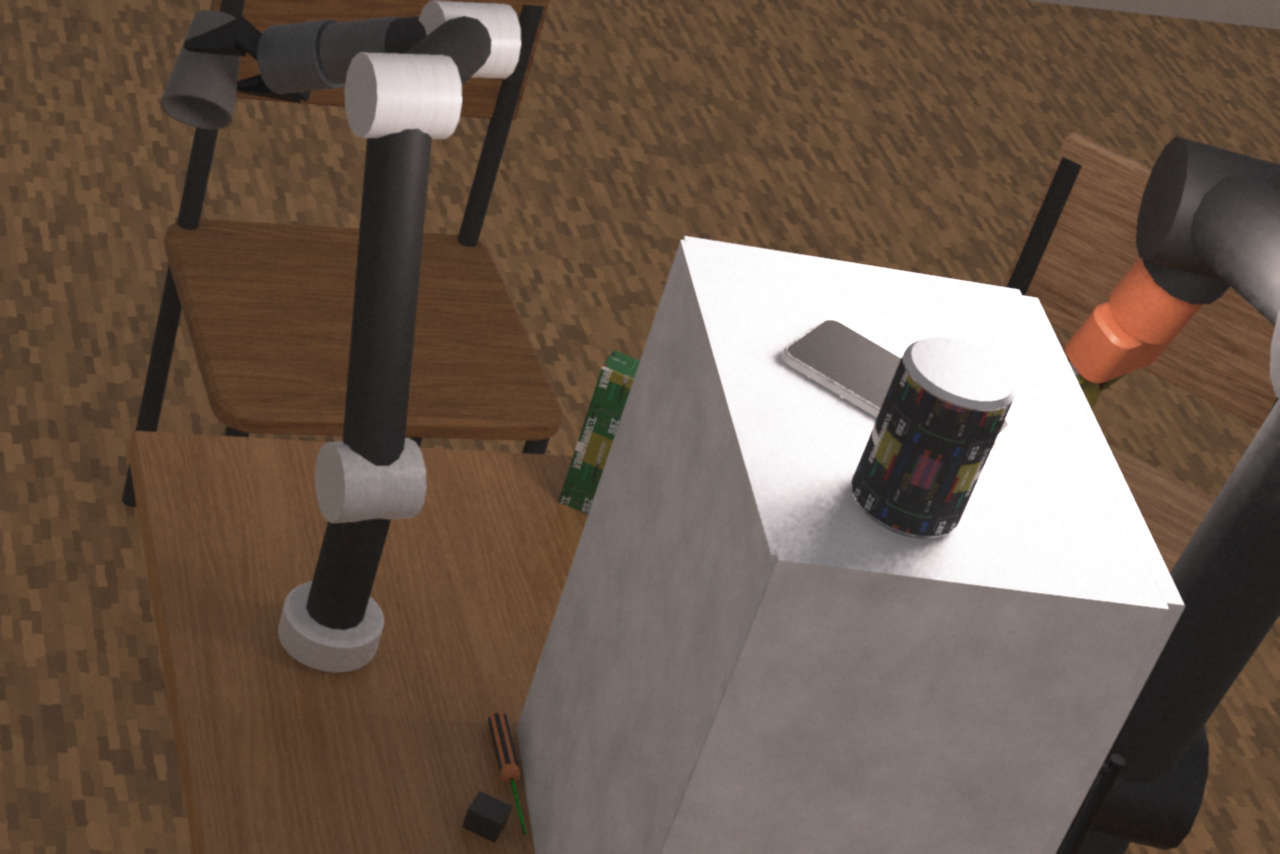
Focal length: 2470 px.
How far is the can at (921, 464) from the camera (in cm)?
154.1
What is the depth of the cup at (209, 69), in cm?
223.5
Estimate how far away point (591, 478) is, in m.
2.296
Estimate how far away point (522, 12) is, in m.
3.118
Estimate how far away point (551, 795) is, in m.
1.920
